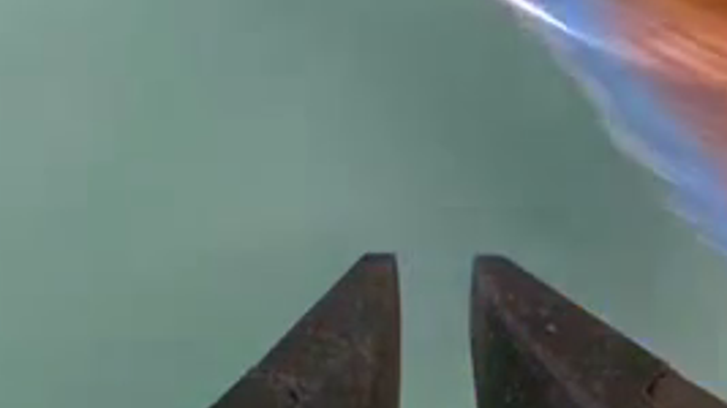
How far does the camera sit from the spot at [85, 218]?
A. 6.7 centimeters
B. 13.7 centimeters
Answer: B
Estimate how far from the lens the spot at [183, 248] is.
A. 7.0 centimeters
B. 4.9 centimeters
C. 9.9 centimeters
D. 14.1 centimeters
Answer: D
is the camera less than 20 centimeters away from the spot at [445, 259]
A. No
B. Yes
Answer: B
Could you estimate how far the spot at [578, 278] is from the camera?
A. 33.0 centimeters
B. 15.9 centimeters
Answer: B
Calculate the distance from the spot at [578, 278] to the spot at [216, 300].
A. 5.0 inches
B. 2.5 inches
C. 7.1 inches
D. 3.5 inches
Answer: B
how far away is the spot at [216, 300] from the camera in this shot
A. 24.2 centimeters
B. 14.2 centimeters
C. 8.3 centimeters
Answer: B
